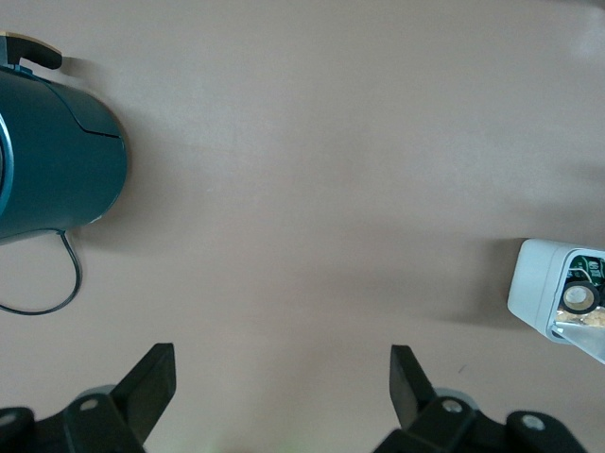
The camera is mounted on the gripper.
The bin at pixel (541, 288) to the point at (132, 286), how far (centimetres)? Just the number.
68.3
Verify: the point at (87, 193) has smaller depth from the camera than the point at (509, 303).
yes
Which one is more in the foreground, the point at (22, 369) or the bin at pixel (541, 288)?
bin at pixel (541, 288)
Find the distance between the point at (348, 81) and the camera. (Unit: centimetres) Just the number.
60.2
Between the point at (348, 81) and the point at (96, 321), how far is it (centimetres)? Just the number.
60.8
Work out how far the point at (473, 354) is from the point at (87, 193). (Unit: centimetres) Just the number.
70.5
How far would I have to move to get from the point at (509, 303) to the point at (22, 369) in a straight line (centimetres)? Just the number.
89.4
